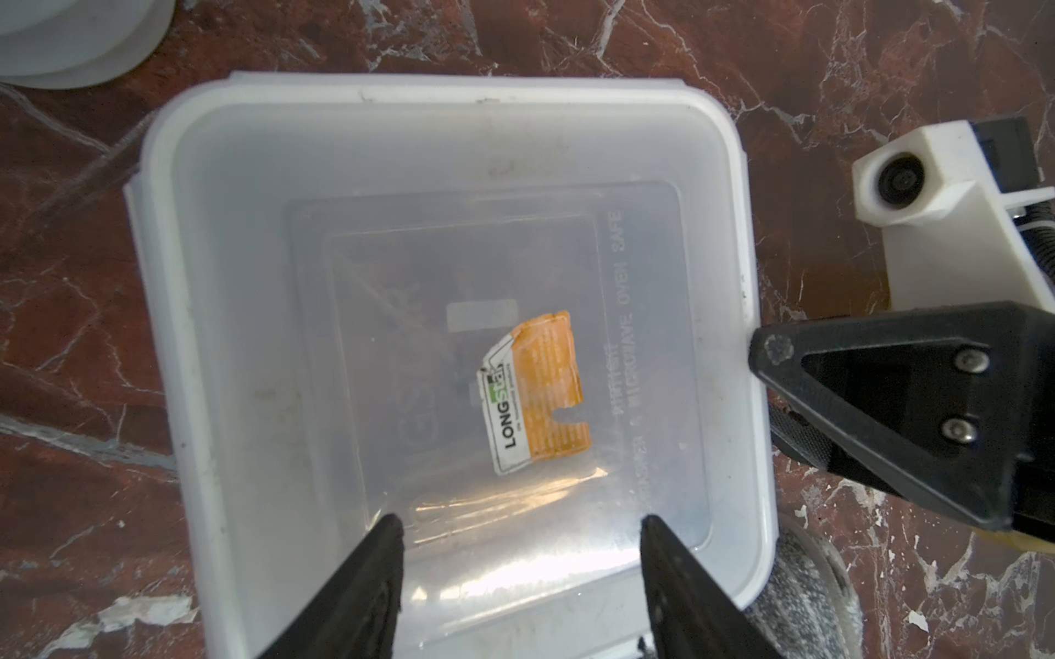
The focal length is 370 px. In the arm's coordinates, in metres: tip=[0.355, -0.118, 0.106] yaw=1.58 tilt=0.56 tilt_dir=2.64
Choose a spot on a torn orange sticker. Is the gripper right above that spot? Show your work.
Torn orange sticker: at (544, 367)
Where the gripper would land: (485, 465)
Error right in the image ≈ 0.021 m
Error up in the image ≈ 0.037 m
Image right, in the arm's axes = (cos(yaw), sin(yaw)) = (cos(1.58), sin(1.58)) = (-0.009, 1.000)
Image up, in the arm's axes = (-sin(yaw), cos(yaw)) = (-1.000, -0.009)
Move = error right × image right + error up × image up = 0.021 × (-0.009, 1.000) + 0.037 × (-1.000, -0.009) = (-0.037, 0.021) m
New position = tip + move = (0.355, -0.118) + (-0.037, 0.021) = (0.318, -0.097) m
Distance to move = √((-0.037)² + 0.021²) = 0.043 m
Lined up (within 0.02 m)? 0.043 ≥ 0.02, so no
